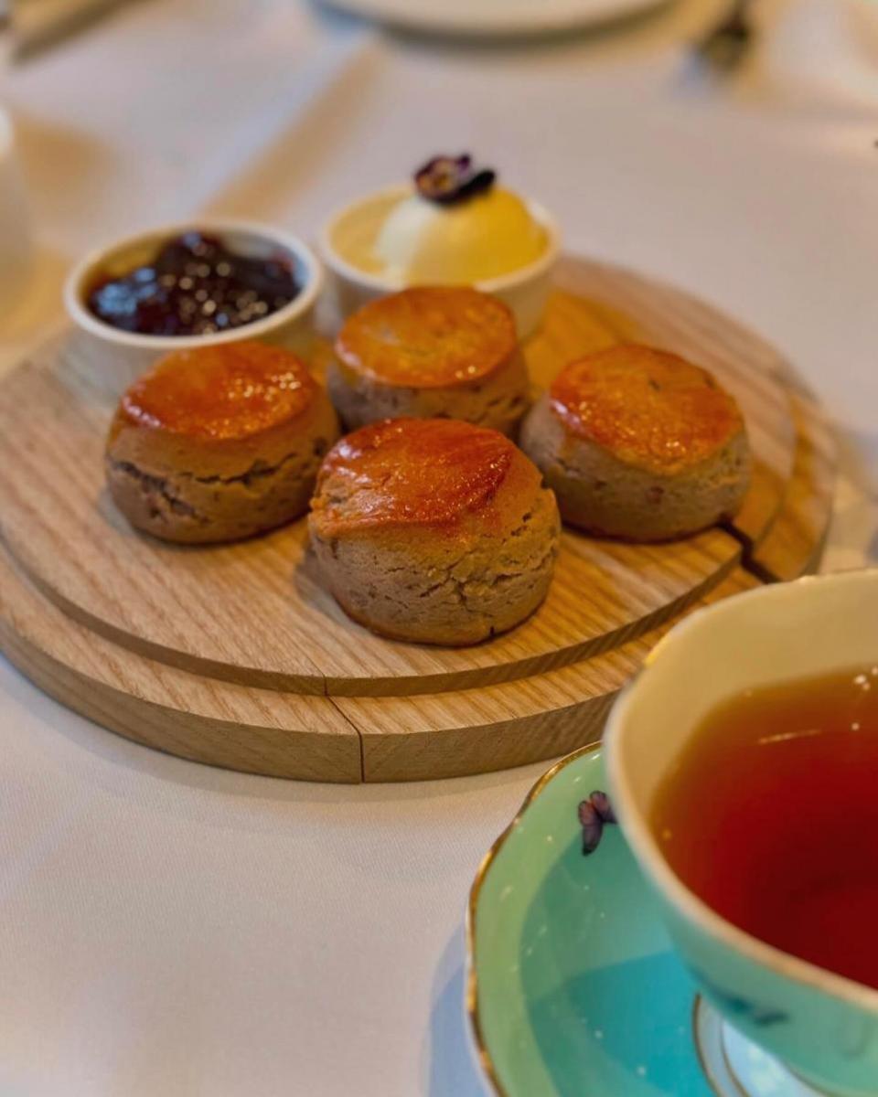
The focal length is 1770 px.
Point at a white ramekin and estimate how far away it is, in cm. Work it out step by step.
Location: (144, 349)
Edges: (75, 323), (320, 268)
Size in pixels = √((320 - 75)² + (323 - 268)²) = 251 px
Physical size ≈ 6.8 cm
Depth = focal length × physical size / size in pixels = 1770 × 6.8 / 251 = 48.0 cm
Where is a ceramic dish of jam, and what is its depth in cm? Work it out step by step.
Location: (191, 292)
Edges: (70, 314), (320, 269)
Size in pixels = √((320 - 70)² + (314 - 269)²) = 254 px
Physical size ≈ 7.0 cm
Depth = focal length × physical size / size in pixels = 1770 × 7.0 / 254 = 48.8 cm
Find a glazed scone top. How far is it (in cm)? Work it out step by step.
Location: (415, 473)
Edges: (316, 492), (525, 456)
Size in pixels = √((525 - 316)² + (492 - 456)²) = 212 px
Physical size ≈ 4.8 cm
Depth = focal length × physical size / size in pixels = 1770 × 4.8 / 212 = 40.1 cm
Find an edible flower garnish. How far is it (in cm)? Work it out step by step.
Location: (452, 179)
Edges: (415, 181), (496, 176)
Size in pixels = √((496 - 415)² + (181 - 176)²) = 81 px
Physical size ≈ 2.3 cm
Depth = focal length × physical size / size in pixels = 1770 × 2.3 / 81 = 50.3 cm
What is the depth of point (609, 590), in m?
0.415
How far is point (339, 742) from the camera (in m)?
0.390
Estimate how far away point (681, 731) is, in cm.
33.3
